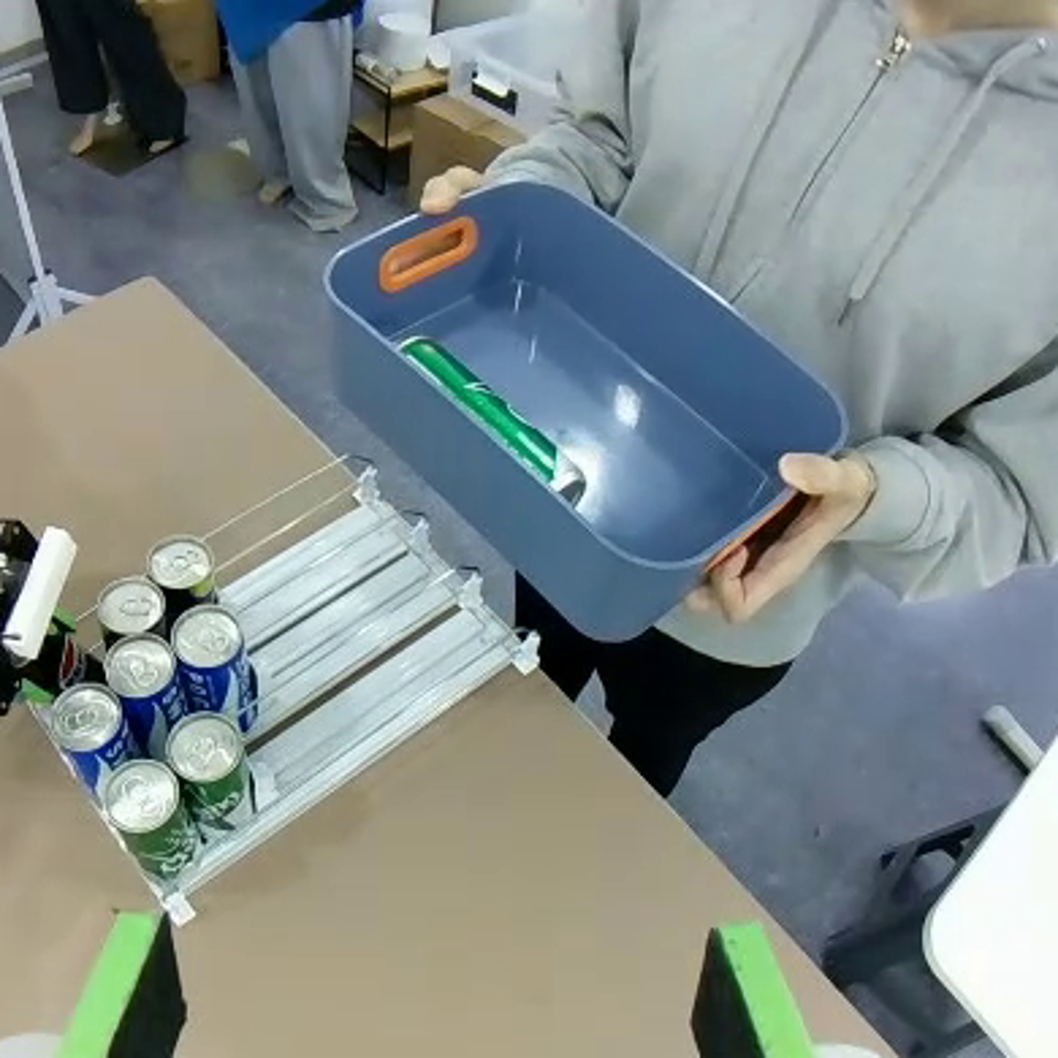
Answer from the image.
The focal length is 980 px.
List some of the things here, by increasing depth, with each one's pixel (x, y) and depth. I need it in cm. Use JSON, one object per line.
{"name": "green soda can", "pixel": [142, 801], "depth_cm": 62.4}
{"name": "green soda can", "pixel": [207, 752], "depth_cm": 64.4}
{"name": "blue soda can", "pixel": [88, 722], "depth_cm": 64.6}
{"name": "blue soda can", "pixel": [142, 671], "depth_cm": 66.9}
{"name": "blue soda can", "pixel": [207, 641], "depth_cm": 68.5}
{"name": "white metal rack", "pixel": [359, 636], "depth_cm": 84.9}
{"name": "clear plastic container", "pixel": [508, 66], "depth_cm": 198.9}
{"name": "cardboard box", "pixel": [448, 131], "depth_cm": 215.5}

